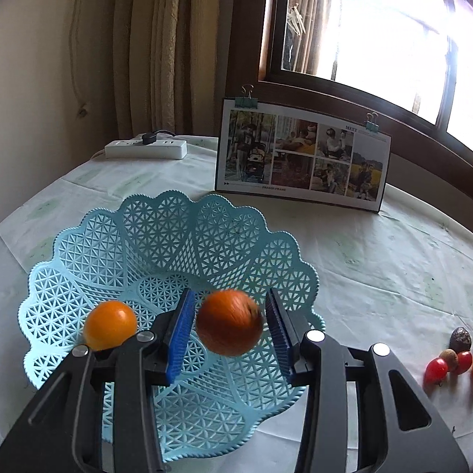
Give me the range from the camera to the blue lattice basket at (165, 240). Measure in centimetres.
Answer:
around 21.7 cm
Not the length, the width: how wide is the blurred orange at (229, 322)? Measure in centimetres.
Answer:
around 3.3 cm
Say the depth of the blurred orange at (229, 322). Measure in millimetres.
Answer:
around 97 mm
